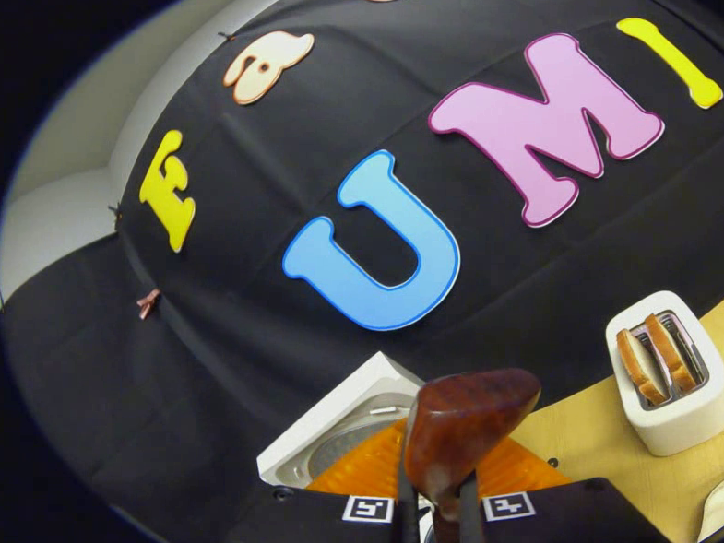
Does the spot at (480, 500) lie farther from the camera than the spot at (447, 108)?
No.
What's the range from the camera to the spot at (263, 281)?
About 63.0 cm.
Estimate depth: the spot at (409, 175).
About 48.2 cm.
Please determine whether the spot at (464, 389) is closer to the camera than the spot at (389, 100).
Yes.
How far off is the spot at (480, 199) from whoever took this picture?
About 45.0 cm.
